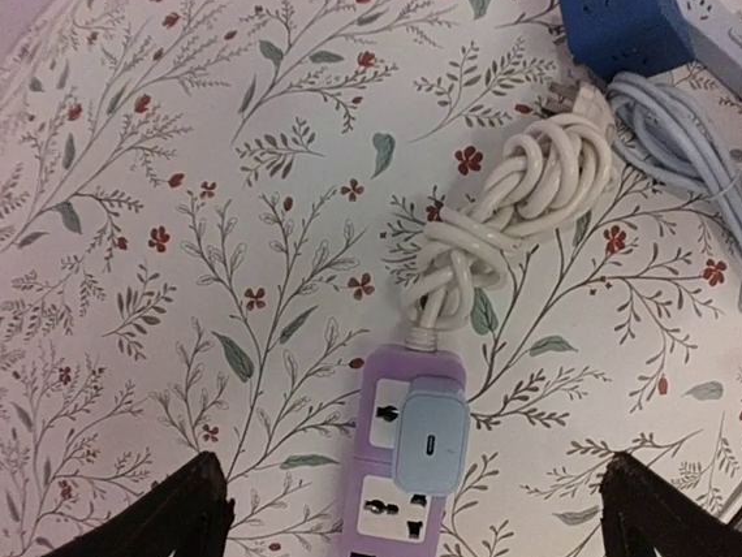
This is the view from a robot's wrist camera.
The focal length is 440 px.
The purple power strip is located 0.128 meters from the end effector's fingertips.
